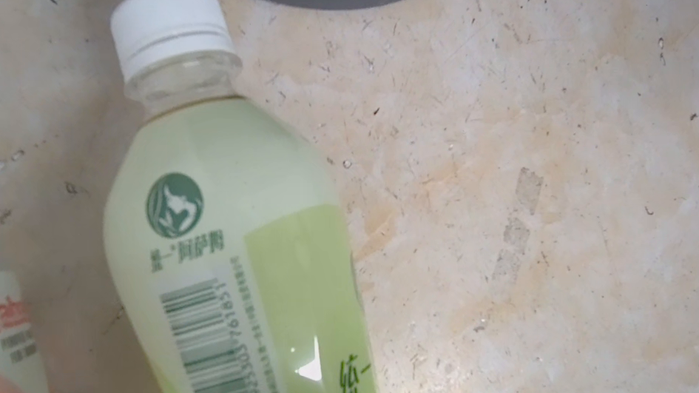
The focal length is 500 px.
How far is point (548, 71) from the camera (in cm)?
21.8
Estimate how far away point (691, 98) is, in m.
0.250
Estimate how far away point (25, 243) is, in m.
0.145
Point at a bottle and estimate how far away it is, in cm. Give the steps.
Position in the image: (226, 229)
Opposite edges: (151, 369), (362, 310)
Size in the image = √((362 - 151)² + (369 - 310)²) = 219 px
Real size ≈ 5.0 cm
Distance from the camera = focal length × real size / size in the image = 500 × 5.0 / 219 = 11.4 cm
